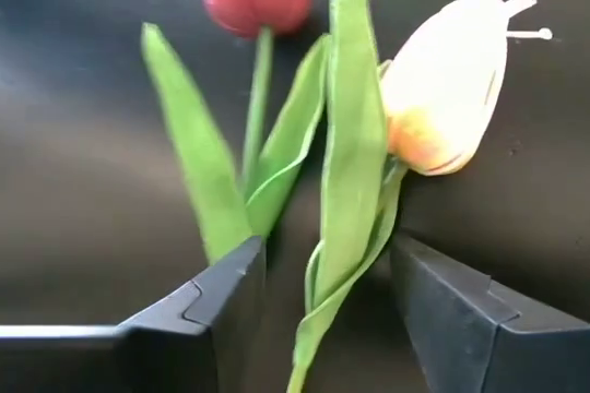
Give the distance from the end effector fingertips to the pale tulip seen at (441, 82). Reply in plain English.
=> Distance is 5.7cm.
Give the distance from the end effector fingertips to the tulip stem seen at (264, 43). Reply in plain English.
=> Distance is 8.1cm.
